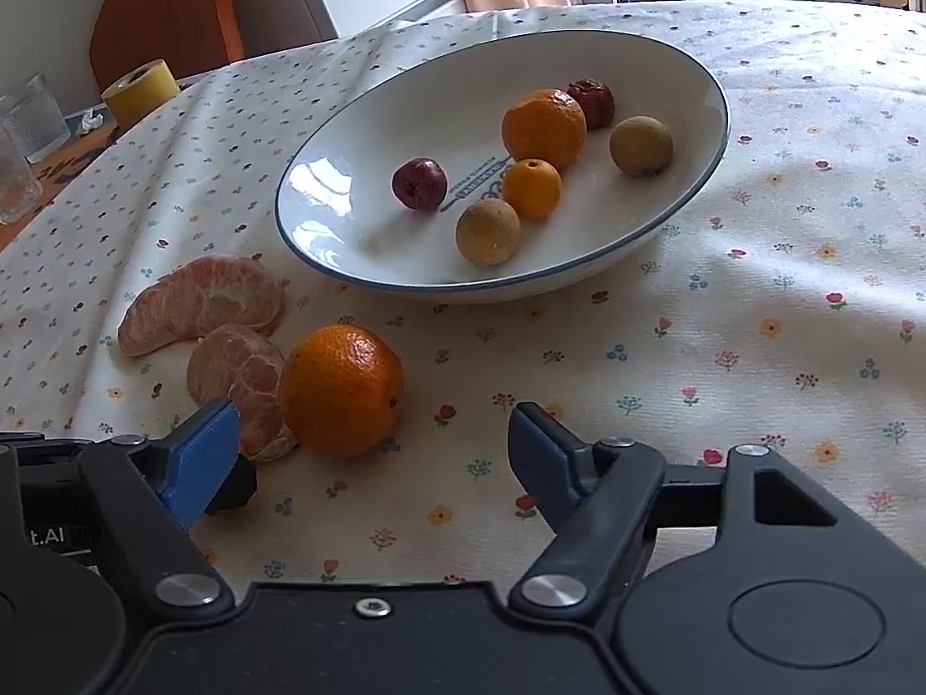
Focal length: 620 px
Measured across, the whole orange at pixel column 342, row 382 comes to 4.0 cm.
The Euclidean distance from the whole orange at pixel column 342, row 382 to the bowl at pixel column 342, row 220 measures 11.9 cm.
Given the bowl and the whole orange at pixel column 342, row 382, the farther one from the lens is the bowl.
